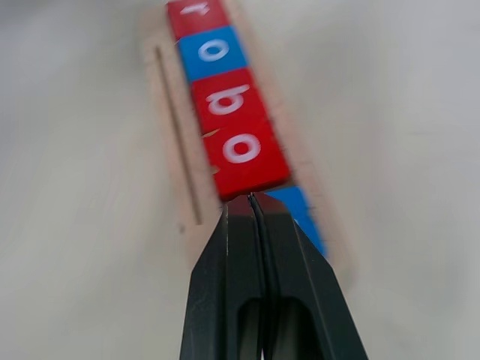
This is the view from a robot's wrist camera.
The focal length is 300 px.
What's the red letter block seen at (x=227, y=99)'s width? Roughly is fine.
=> 1 in
